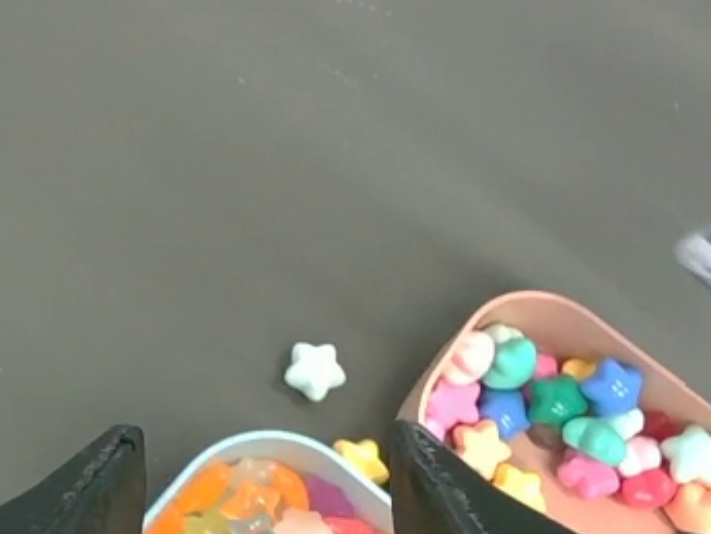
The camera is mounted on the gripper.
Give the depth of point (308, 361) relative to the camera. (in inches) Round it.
13 in
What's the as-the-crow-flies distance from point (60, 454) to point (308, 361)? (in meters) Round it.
0.10 m
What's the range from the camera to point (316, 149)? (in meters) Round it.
0.38 m
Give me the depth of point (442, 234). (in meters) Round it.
0.38 m
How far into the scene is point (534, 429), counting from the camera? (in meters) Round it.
0.34 m
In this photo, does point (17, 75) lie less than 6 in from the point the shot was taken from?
No
